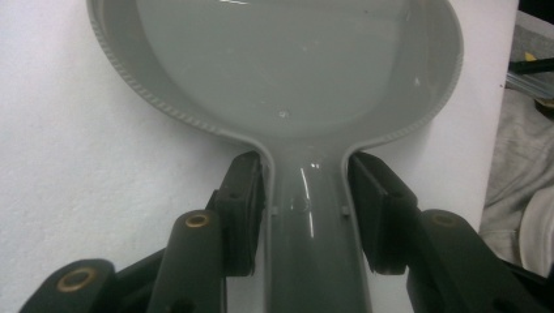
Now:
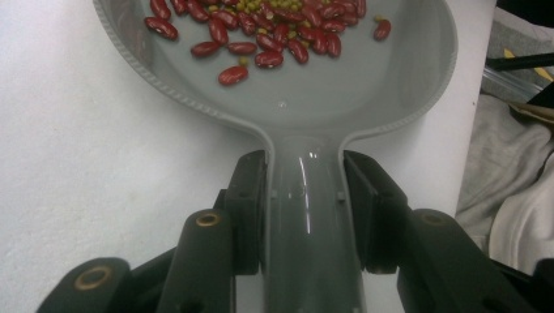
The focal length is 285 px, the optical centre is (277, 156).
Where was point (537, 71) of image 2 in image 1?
out of view
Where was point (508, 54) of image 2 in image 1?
[530, 57]
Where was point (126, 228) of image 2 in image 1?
[169, 194]
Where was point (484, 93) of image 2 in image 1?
[508, 87]
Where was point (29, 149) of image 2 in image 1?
[82, 122]
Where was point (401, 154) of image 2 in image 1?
[429, 133]
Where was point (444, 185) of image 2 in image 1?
[474, 163]
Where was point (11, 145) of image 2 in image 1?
[67, 118]
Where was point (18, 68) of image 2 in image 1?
[73, 52]
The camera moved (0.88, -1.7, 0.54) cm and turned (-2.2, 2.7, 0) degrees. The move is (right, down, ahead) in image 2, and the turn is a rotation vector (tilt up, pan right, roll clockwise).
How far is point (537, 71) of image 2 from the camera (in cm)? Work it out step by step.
Match in image 1: out of view, so can't triangulate
Depth ≈ 89.2 cm
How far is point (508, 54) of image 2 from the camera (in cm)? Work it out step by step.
Match in image 1: (530, 57)
Lens distortion: small
Corrected for the turn = (530, 57) rotated by (2.2, -2.7, 0) degrees = (510, 49)
Disparity in y = 49 − 54 = -5 px, too small to triangulate
Depth ≈ 87.4 cm
